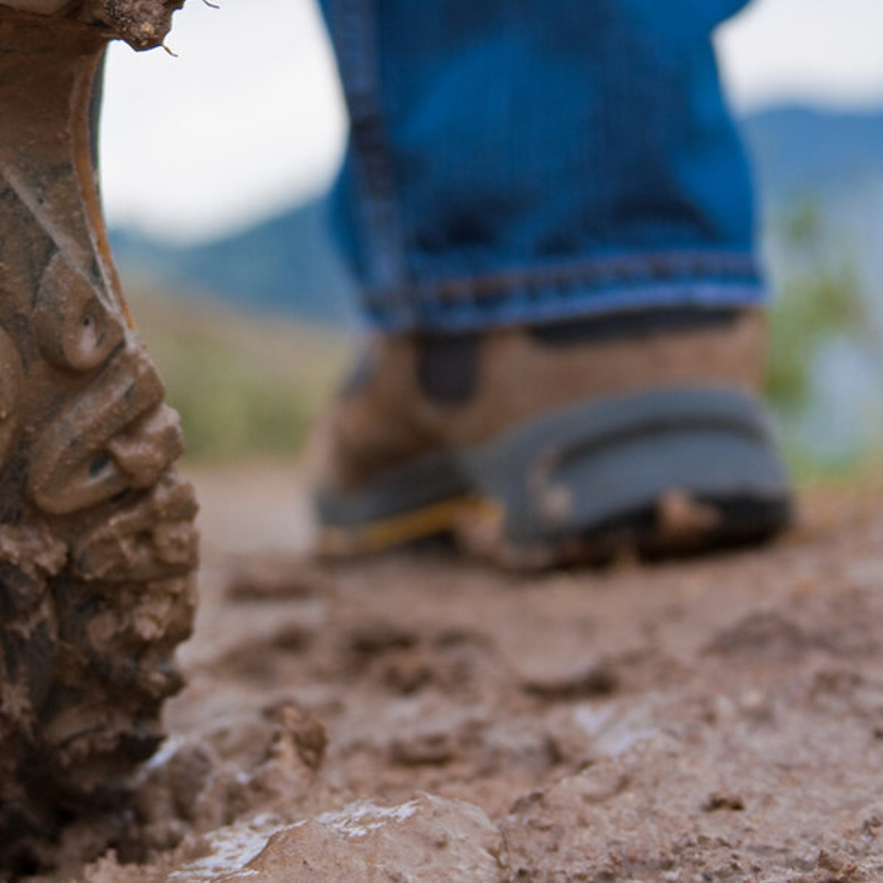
sensor-to-hiking boot seen at (x=558, y=439) distance: 0.708 m
the boot outsole seen at (x=584, y=486) depth from viewpoint: 0.701 m
